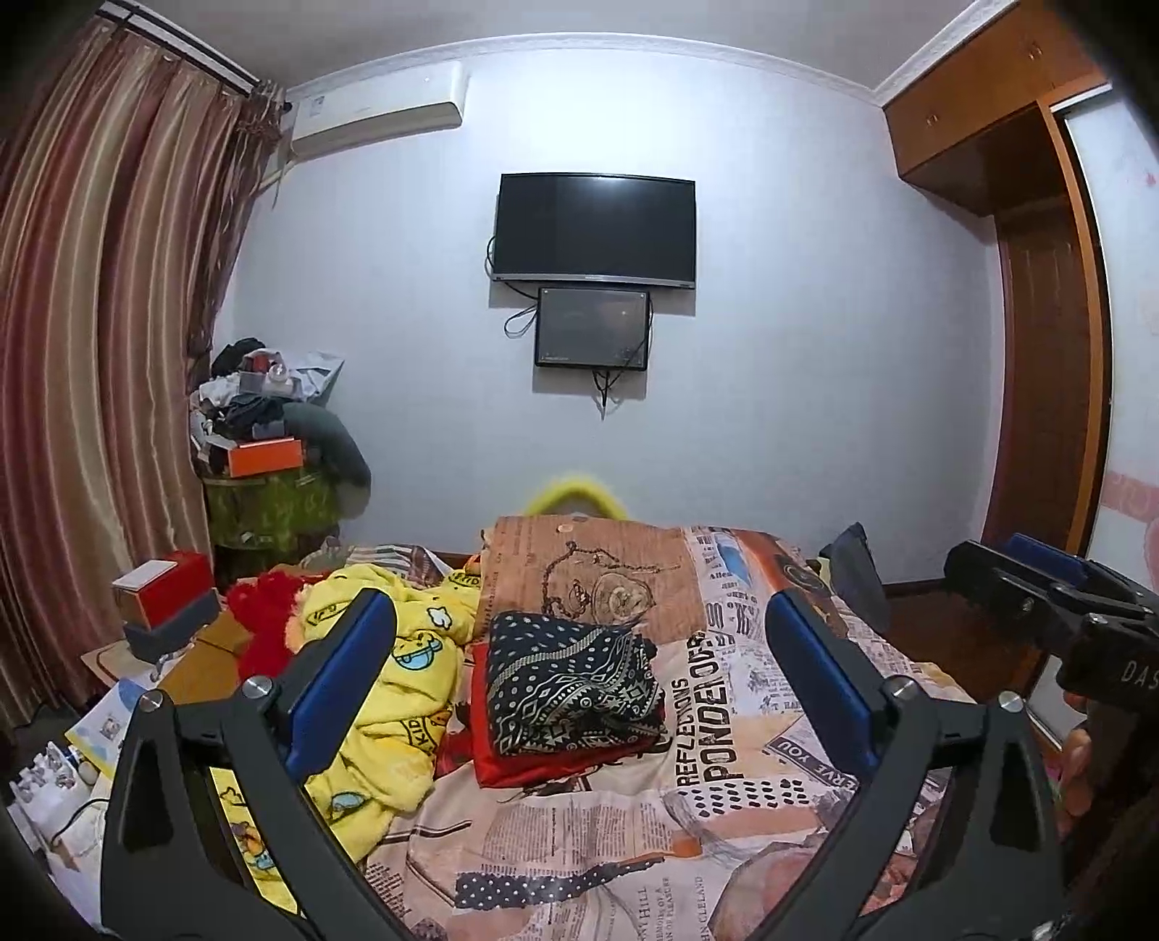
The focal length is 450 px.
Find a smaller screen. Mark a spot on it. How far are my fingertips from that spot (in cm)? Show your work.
Where the fingertips would meet: at (577, 584), depth ≈ 13.1 cm
Smaller screen: at (592, 328), depth ≈ 146.5 cm
Forward = object depth - fingertip depth = 146.5 - 13.1 = 133.4 cm
Right of the fingertips ≈ 4.9 cm
Down from the fingertips ≈ -51.2 cm
Straight-line distance = sqrt(forward^2 + right^2 + down^2) = sqrt(133.4^2 + 4.9^2 + (-51.2)^2) = 143.0 cm
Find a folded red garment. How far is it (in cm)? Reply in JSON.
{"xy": [551, 761], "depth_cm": 41.6}
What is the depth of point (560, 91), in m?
1.333
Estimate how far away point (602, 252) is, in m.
1.416
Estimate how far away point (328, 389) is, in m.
1.598
